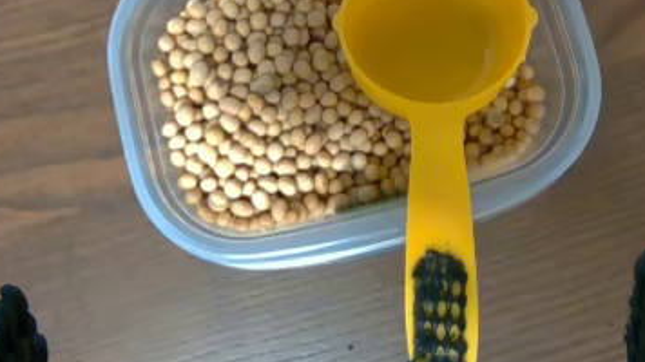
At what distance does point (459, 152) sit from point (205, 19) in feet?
0.343

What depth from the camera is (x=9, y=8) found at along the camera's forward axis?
0.910 ft

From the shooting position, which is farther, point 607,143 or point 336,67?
point 607,143

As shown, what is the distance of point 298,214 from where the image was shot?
0.681 ft

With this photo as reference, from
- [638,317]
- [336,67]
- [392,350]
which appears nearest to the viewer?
[638,317]

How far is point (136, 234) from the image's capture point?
0.269 metres

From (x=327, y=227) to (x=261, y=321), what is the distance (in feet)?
0.286

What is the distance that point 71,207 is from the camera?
0.887 ft

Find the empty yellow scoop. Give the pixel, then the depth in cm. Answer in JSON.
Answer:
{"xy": [432, 75], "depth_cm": 20.3}

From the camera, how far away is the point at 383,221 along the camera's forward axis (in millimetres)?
195

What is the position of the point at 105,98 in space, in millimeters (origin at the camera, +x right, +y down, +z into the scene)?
(-102, -39, 272)

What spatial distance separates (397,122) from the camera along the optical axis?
22.1 centimetres

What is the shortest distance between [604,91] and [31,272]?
0.894 ft

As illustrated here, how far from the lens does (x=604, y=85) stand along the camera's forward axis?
10.38 inches

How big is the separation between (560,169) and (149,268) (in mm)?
178

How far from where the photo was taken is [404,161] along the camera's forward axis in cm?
22.0

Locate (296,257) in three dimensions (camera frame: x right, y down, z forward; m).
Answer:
(-0.009, 0.024, 0.193)

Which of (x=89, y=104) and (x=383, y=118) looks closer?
(x=383, y=118)
